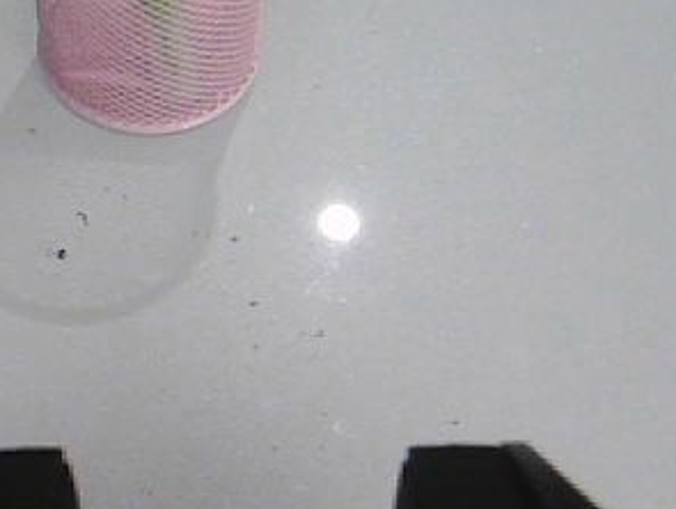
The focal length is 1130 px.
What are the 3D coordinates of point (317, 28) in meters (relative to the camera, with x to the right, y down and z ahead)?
(-0.008, -0.087, 0.433)

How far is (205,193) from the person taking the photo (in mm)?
388

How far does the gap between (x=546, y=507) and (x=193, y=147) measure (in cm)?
31.1

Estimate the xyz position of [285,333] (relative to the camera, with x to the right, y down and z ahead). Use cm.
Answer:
(-1.7, 2.6, 36.6)

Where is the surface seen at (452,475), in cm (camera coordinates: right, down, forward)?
(1.0, 2.1, 10.8)

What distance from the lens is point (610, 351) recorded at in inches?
14.93

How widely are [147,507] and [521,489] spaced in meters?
0.244

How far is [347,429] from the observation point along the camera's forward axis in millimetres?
353

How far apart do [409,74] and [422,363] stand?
118 millimetres

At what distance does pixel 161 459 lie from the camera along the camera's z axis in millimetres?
339

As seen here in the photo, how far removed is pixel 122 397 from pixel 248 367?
0.135 ft

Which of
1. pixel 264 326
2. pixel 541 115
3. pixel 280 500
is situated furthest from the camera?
pixel 541 115

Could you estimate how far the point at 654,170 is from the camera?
41.9 cm

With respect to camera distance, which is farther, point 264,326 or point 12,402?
point 264,326

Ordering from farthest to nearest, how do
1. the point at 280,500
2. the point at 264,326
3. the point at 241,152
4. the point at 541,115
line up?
the point at 541,115 → the point at 241,152 → the point at 264,326 → the point at 280,500

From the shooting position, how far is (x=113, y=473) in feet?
1.099

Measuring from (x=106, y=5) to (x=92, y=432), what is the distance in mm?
131

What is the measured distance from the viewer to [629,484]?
0.357 m

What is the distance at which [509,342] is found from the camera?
14.81 inches

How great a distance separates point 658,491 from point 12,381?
20.0cm

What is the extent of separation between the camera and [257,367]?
359 mm

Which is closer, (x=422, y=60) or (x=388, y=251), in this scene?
(x=388, y=251)

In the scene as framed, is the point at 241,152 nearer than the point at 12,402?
No
